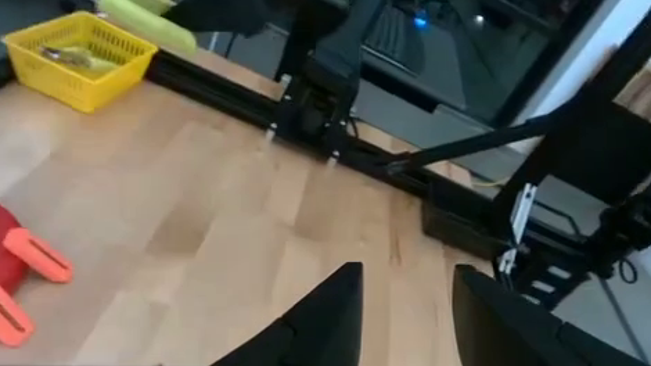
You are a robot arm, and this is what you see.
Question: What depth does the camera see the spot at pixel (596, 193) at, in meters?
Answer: 3.50 m

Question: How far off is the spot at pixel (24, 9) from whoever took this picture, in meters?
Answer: 2.31 m

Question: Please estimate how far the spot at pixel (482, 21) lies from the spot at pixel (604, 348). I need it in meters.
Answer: 3.86 m

